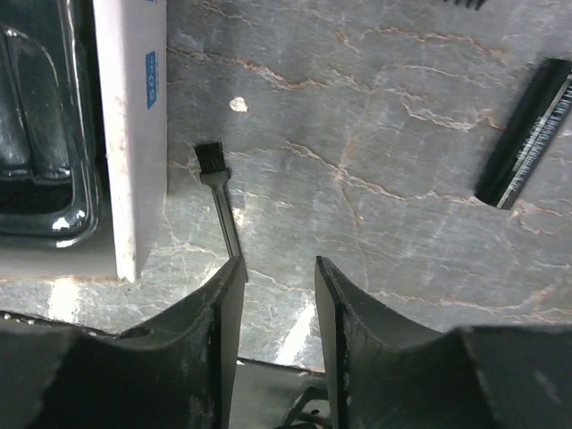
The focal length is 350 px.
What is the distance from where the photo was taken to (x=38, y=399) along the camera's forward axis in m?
0.03

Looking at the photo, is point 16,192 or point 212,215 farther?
point 212,215

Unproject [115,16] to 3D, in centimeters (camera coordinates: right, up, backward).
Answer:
(-3.6, 4.3, -7.4)

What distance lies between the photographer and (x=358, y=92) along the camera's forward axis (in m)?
0.15

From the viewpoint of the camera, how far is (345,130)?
0.512ft

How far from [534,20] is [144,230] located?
171 millimetres

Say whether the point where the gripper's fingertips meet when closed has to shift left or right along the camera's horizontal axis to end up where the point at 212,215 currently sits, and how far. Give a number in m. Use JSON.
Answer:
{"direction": "left", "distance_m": 0.033}

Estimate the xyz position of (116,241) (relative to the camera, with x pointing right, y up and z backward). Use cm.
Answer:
(-4.9, -0.8, -10.3)

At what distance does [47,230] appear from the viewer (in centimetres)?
10.6

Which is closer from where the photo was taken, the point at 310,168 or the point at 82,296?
the point at 310,168

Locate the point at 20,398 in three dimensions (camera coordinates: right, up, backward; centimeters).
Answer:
(-2.3, -1.6, -3.0)

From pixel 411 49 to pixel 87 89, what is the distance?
121 millimetres

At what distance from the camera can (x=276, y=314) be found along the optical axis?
209 millimetres

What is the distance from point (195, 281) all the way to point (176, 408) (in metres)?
0.13

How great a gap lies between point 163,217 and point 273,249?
5.8cm

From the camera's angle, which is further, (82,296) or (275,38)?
(82,296)

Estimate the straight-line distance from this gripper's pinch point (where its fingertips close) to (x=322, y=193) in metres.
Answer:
0.04

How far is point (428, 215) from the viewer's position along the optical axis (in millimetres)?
184

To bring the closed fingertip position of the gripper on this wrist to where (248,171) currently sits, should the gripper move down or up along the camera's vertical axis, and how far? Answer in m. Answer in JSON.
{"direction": "up", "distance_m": 0.041}

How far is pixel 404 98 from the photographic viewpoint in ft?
0.50

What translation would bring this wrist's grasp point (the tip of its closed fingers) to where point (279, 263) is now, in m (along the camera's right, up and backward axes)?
(-0.001, -0.005, -0.041)

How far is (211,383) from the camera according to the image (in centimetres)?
7.9

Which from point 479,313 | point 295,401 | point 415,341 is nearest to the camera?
point 415,341

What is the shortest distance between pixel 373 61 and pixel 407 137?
3.8 centimetres

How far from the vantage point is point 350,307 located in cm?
9.0

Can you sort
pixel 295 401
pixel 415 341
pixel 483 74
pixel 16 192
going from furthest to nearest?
pixel 295 401 → pixel 483 74 → pixel 16 192 → pixel 415 341

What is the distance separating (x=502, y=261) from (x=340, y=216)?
107 mm
